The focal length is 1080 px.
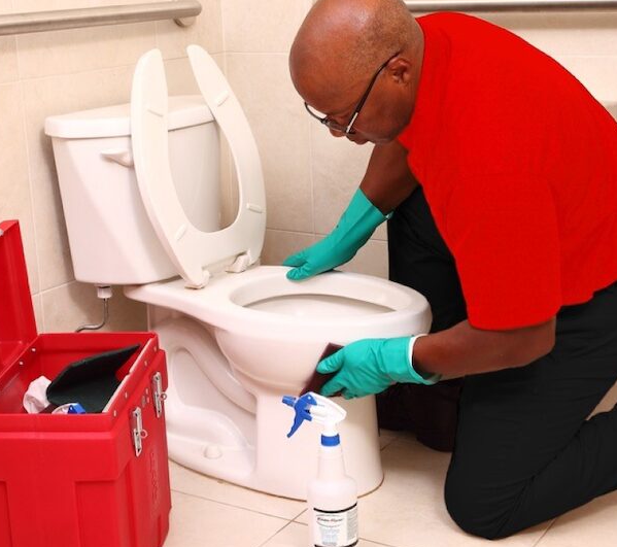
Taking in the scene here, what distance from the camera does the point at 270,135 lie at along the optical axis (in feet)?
7.85

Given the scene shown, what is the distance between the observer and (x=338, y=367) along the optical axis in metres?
1.69

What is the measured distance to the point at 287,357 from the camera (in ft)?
5.64

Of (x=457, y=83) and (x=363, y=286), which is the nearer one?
(x=457, y=83)

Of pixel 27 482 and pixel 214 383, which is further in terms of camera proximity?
pixel 214 383

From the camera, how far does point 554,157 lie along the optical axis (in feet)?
4.88

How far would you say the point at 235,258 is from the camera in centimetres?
206

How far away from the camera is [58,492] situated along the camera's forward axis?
4.75ft

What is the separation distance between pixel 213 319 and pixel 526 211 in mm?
618

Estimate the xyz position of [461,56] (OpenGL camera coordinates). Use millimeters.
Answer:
(214, 303, -1510)

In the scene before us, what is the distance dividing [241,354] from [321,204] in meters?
0.66

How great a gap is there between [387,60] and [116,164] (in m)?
0.63

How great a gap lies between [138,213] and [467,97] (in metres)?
0.70

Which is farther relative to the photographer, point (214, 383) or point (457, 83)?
point (214, 383)

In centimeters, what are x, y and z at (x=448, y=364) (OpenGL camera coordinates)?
(20, -13, -155)

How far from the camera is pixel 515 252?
143 cm

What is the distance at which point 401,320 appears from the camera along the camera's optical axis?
171 cm

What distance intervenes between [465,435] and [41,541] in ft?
2.23

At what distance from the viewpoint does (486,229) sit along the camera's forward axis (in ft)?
4.69

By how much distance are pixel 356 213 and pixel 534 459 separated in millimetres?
533

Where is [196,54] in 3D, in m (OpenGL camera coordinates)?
(-0.21, 0.41, -2.00)
